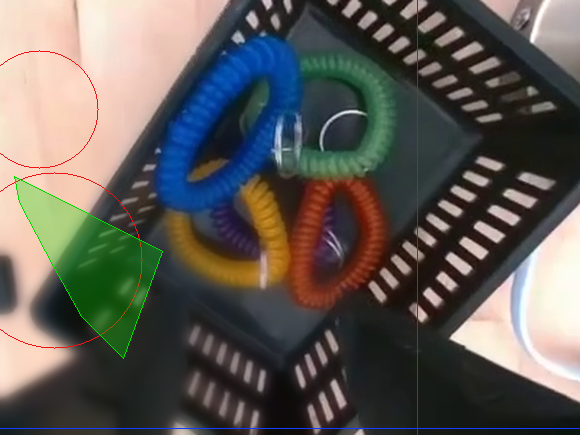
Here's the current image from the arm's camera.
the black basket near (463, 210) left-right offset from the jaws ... Right 2.9 inches
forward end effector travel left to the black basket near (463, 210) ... 2.5 inches
